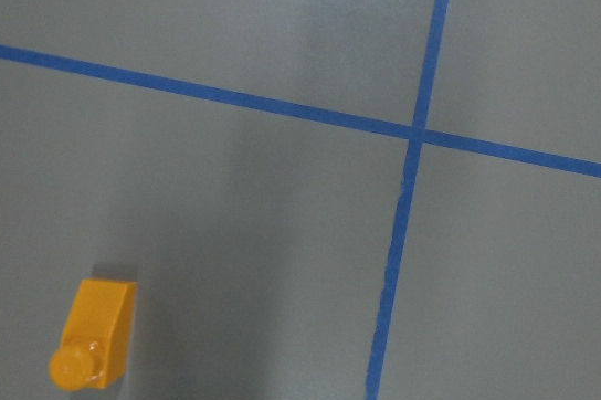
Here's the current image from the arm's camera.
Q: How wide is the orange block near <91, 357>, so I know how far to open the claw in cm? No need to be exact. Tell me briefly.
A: Around 4 centimetres across.
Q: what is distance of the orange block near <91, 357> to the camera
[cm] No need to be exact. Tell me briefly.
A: 30 centimetres.
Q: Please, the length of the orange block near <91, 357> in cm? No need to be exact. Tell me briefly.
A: Maybe 7 centimetres.
